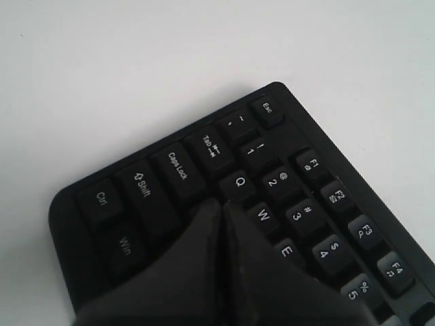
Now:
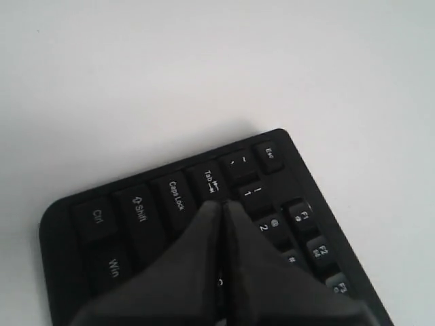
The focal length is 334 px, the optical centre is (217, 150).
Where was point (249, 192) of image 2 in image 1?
[252, 150]
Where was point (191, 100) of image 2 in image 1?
[181, 73]
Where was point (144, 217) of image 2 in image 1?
[148, 192]
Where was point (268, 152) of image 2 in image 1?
[266, 107]
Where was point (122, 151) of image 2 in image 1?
[120, 135]
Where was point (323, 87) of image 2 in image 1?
[318, 35]
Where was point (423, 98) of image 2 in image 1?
[428, 26]
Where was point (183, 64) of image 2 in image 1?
[167, 40]
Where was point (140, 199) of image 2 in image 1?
[141, 175]
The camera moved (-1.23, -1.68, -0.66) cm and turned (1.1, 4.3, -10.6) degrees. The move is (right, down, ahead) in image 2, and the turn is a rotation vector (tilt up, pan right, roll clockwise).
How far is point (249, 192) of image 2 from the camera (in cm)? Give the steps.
Match in image 1: (252, 150)
Lens distortion: small
With the camera's turn undone = (252, 150) rotated by (-1.1, -4.3, 10.6) degrees = (226, 160)
Parallax in y = 160 - 192 = -32 px
Pixels from centre = 160 - 150 = 10 px
Depth = (focal length * move down - pixels from centre * move ahead) / parallax = (334 * (-1.68) - 10 * (-0.66)) / (-32) = (-561.12 - (-6.6)) / (-32) = -554.52 / (-32) = 17.3 cm
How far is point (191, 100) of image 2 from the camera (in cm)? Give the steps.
Match in image 1: (181, 73)
Lens distortion: small
With the camera's turn undone = (181, 73) rotated by (-1.1, -4.3, 10.6) degrees = (170, 71)
Parallax in y = 71 - 100 = -29 px
Pixels from centre = 71 - 150 = -79 px
Depth = (focal length * move down - pixels from centre * move ahead) / parallax = (334 * (-1.68) - (-79) * (-0.66)) / (-29) = (-561.12 - 52.14) / (-29) = -613.26 / (-29) = 21.1 cm
